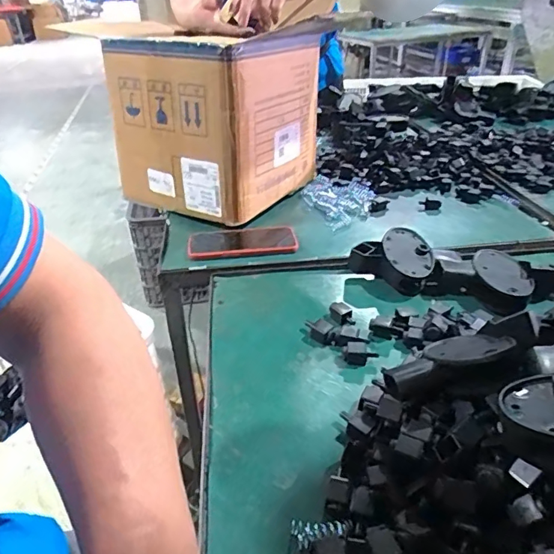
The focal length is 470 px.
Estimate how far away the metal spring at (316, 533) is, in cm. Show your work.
Edge pixels: (290, 527), (352, 527)
True size ≈ 4.5 cm
Size in the image = 352 − 290 = 62 px
Depth = focal length × true size ÷ size in the image = 470 × 4.5 ÷ 62 = 34.1 cm
